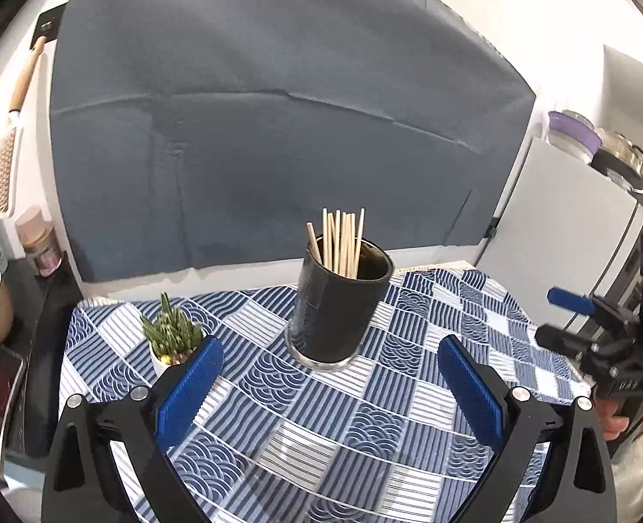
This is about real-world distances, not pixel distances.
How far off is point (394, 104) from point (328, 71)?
0.476 ft

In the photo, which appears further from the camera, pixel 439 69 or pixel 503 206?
pixel 503 206

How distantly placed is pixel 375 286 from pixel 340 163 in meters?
0.264

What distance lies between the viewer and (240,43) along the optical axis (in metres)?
0.262

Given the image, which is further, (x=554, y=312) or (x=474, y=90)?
(x=554, y=312)

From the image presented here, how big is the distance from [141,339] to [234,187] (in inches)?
10.83

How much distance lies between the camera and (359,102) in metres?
0.391

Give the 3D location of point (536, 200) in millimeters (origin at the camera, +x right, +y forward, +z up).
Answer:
(755, 697, 216)

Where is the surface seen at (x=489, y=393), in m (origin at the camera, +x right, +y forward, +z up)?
(0.055, 0.067, -0.043)

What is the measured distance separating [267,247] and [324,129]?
0.781 feet

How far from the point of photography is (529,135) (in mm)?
652

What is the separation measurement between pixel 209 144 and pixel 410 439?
49.7cm

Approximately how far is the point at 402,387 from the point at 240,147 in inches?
17.09

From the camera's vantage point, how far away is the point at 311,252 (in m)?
0.303

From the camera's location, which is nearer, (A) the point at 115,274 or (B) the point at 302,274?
(B) the point at 302,274

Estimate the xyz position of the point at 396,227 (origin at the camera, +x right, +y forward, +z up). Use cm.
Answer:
(18.1, 62.6, 8.2)

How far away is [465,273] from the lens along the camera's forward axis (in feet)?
2.109

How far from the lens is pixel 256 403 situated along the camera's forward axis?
0.292 meters

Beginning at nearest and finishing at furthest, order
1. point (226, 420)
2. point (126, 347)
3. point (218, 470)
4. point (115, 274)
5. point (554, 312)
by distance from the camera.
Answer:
1. point (218, 470)
2. point (226, 420)
3. point (126, 347)
4. point (115, 274)
5. point (554, 312)

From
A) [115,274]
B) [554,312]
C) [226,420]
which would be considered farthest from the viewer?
[554,312]

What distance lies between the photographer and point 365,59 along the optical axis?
34.2 centimetres

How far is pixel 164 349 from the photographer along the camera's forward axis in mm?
231

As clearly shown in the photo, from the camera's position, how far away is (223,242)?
452 millimetres
